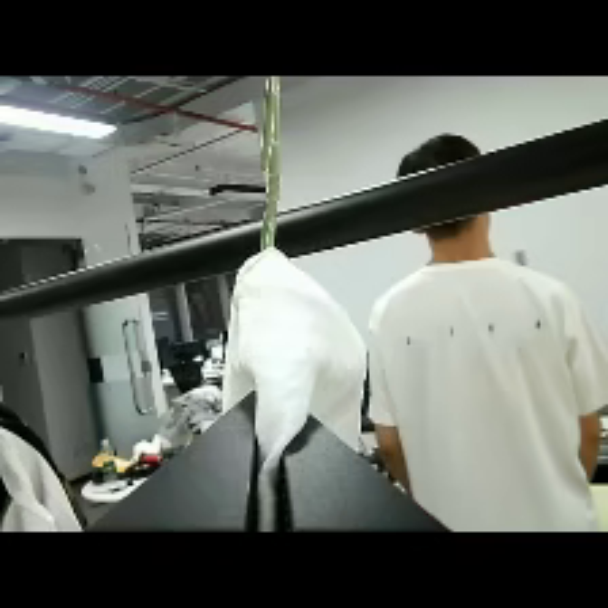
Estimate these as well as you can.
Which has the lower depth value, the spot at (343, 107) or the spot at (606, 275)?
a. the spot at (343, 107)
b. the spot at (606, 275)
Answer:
b
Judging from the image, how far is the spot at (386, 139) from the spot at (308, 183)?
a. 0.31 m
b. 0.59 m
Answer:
b
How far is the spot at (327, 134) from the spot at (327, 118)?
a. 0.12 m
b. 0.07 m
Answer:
a
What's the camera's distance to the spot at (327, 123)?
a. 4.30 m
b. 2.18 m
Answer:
a
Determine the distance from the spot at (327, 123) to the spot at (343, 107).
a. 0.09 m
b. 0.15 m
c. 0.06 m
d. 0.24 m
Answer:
b
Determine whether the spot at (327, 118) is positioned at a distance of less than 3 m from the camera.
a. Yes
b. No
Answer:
b
